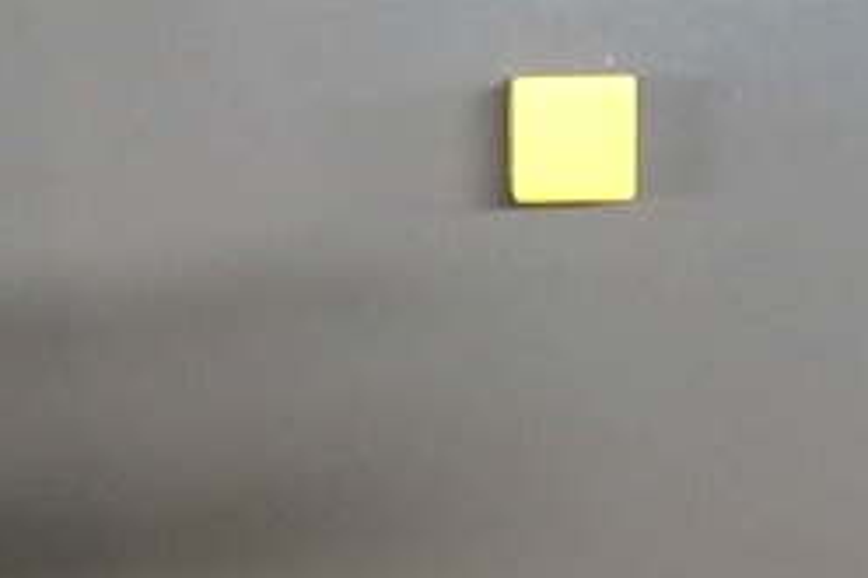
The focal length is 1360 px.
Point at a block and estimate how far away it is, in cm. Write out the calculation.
Pixel: (572, 141)
Edges: (505, 140), (638, 140)
Span in pixels = 638 − 505 = 133 px
Real span ≈ 5.6 cm
Distance = focal length × real span / span in pixels = 1360 × 5.6 / 133 = 57.3 cm
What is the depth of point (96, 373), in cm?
62.2
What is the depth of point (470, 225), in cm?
60.1
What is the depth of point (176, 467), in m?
0.631
